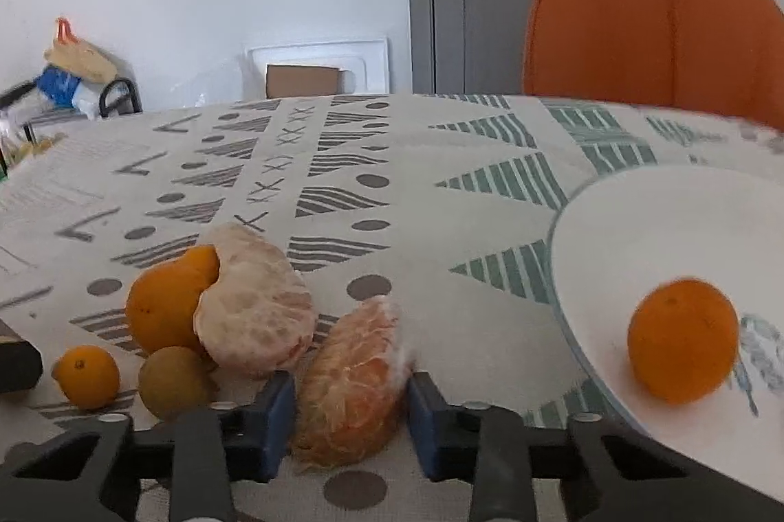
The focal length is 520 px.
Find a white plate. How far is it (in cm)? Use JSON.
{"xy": [616, 249], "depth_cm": 19.1}
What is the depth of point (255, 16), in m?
1.505
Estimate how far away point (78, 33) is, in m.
1.575
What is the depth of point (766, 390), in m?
0.143
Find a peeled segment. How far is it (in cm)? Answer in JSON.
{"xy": [257, 317], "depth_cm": 17.0}
